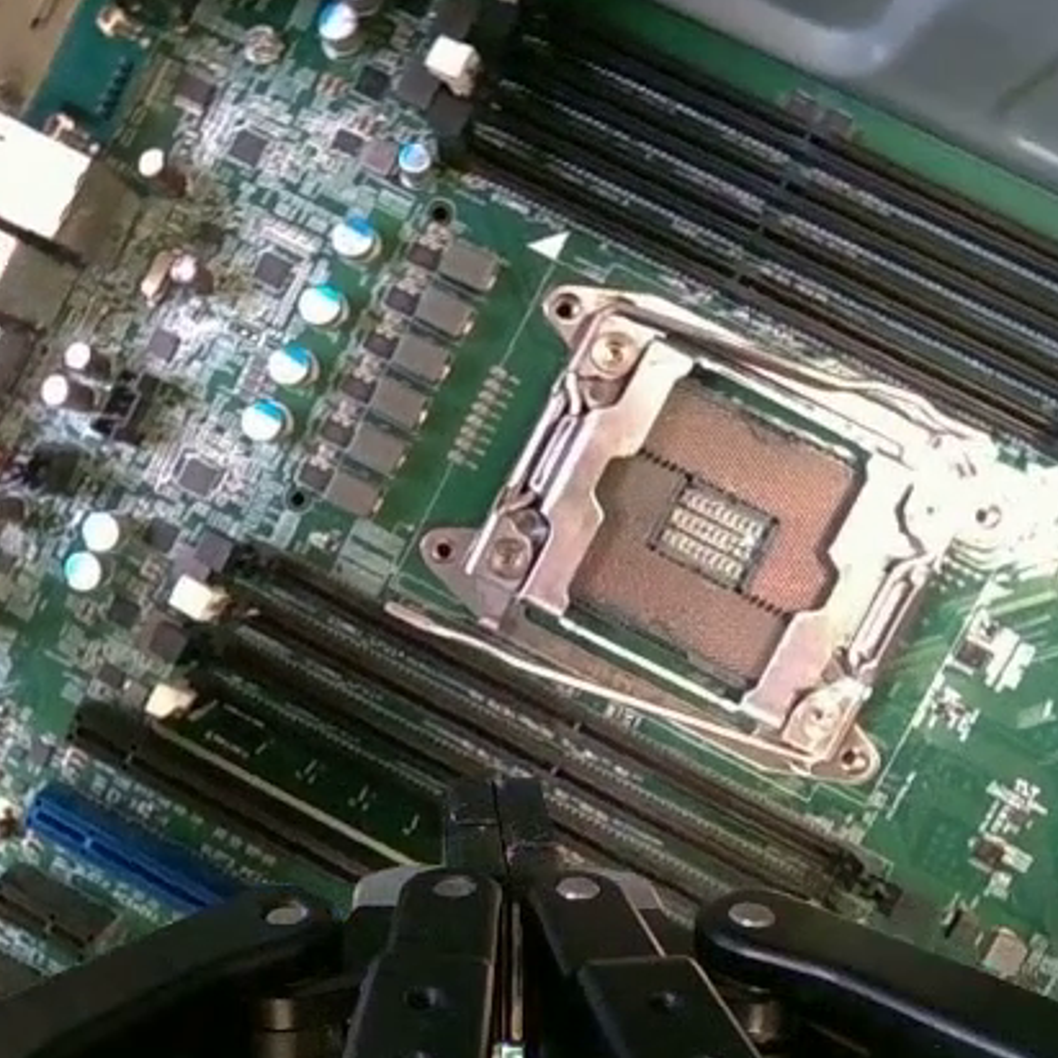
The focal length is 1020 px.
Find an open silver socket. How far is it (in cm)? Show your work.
Position in the image: (706, 529)
Edge pixels: (531, 434), (910, 615)
Size in pixels = √((910 - 531)² + (615 - 434)²) = 420 px
Real size ≈ 8.3 cm
Distance = focal length · real size / size in pixels = 1020 · 8.3 / 420 = 20.2 cm
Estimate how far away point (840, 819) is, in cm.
20.6
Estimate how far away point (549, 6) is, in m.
0.20
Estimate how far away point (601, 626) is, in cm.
20.7
